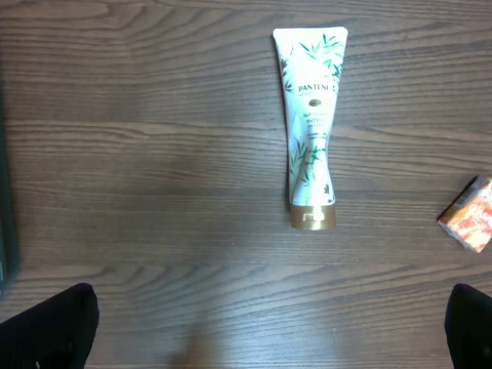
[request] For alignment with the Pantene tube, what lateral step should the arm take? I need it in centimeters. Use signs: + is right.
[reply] +4.7
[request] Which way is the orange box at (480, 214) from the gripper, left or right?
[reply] right
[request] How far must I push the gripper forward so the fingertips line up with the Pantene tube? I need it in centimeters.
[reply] 26.2
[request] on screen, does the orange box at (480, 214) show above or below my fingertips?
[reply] above
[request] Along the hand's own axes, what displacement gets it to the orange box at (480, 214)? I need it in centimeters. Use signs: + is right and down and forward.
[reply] +23.5, +11.5, +24.0
